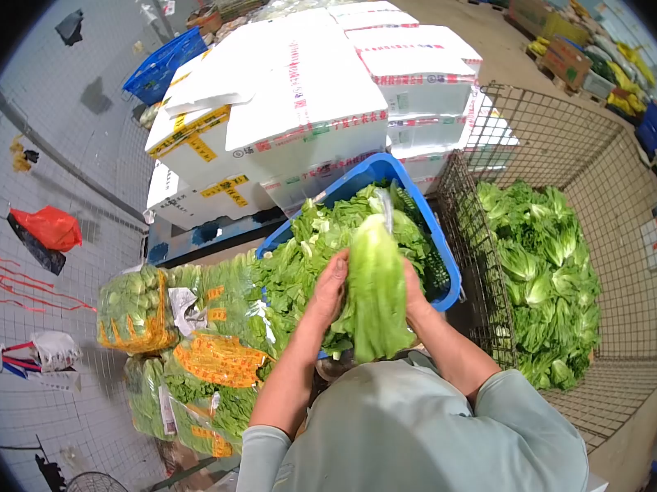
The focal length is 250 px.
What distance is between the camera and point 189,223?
1534 mm

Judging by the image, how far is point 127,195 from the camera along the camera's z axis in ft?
5.914

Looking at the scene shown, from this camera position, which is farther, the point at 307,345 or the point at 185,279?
the point at 185,279

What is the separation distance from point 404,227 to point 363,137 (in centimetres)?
29.6

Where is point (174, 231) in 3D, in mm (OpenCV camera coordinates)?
(-1188, -128, 1686)

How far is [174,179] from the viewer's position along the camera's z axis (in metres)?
1.236

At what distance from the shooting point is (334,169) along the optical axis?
847mm

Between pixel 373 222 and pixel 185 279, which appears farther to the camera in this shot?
pixel 185 279

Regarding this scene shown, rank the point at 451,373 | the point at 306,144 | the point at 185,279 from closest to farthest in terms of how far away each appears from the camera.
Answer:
1. the point at 451,373
2. the point at 306,144
3. the point at 185,279

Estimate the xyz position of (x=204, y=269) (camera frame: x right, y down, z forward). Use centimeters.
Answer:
(-64.2, 11.5, 119.3)

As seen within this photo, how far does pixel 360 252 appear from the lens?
0.374 metres

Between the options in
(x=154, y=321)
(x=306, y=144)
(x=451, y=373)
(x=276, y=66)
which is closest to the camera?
(x=451, y=373)

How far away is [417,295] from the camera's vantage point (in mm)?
396

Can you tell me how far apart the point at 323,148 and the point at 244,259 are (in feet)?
2.141

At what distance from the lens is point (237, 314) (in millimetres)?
1030

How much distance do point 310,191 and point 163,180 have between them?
39.98 inches

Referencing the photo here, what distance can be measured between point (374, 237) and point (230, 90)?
0.768 m

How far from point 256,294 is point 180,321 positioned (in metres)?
0.496

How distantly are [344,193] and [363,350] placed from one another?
56.2 cm

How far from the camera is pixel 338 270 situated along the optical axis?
1.319ft

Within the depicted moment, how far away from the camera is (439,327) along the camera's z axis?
14.98 inches

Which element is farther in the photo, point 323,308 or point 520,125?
point 520,125

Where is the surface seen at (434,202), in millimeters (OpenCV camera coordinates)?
(612, -263, 1366)
